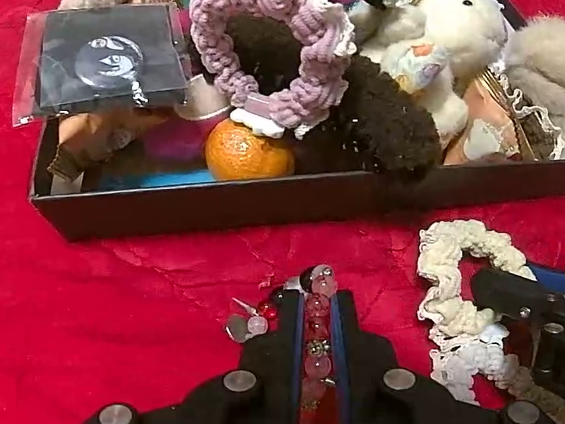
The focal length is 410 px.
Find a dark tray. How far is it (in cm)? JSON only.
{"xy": [344, 196], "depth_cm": 17.4}
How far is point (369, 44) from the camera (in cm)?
17.0
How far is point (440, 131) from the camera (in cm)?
19.2
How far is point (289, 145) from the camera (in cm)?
16.4
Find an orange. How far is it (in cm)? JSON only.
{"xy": [237, 154], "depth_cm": 15.7}
